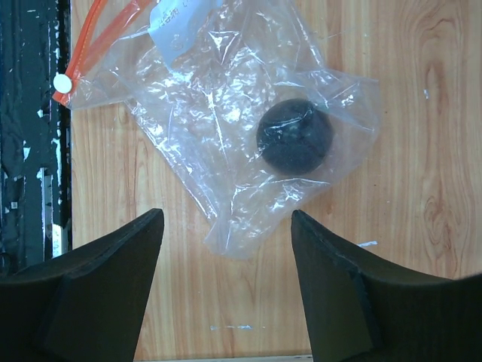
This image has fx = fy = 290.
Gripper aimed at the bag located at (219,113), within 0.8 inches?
Nope
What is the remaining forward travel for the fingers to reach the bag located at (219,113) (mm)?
Looking down the gripper's axis, the fingertips are behind the bag located at (219,113) by 154 millimeters.
